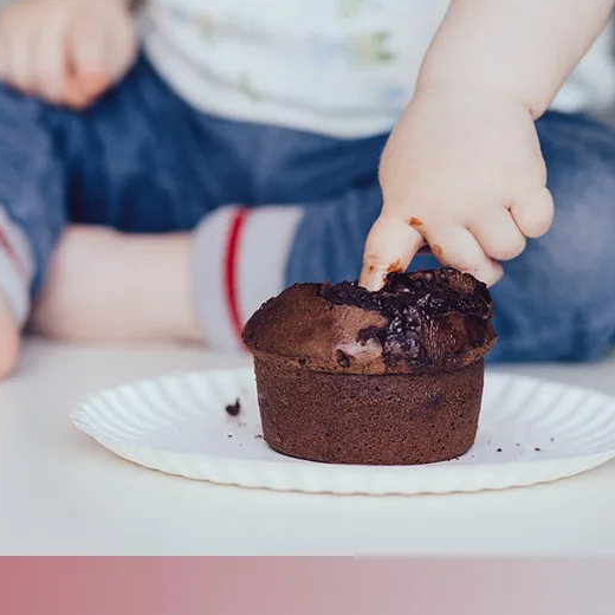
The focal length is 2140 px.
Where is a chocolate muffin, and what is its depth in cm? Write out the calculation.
Position in the image: (374, 368)
Edges: (258, 387), (490, 349)
Size in the image = sqrt((490 - 258)^2 + (387 - 349)^2) = 235 px
Physical size: about 7.1 cm
Distance from the camera = focal length * physical size / size in the image = 2140 * 7.1 / 235 = 64.7 cm
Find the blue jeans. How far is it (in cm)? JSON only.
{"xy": [256, 173], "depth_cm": 90.6}
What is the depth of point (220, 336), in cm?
84.2
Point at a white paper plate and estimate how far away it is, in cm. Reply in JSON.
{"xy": [243, 459], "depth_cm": 62.0}
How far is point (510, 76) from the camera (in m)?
0.674
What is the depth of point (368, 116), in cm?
88.7
